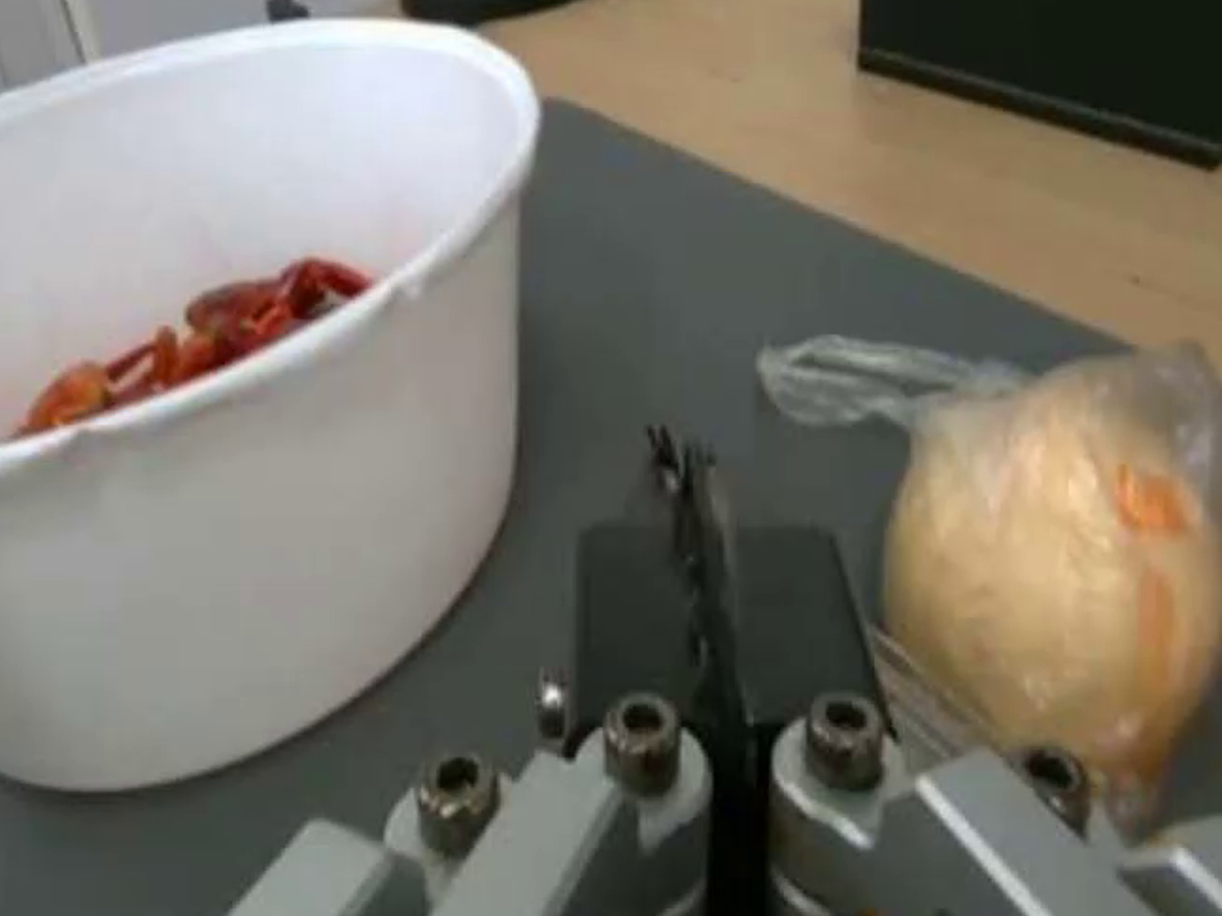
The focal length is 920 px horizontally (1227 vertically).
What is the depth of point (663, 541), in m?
0.123
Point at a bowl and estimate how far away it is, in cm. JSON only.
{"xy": [121, 601], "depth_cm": 20.1}
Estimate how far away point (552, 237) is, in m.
0.431
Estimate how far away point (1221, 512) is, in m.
0.202
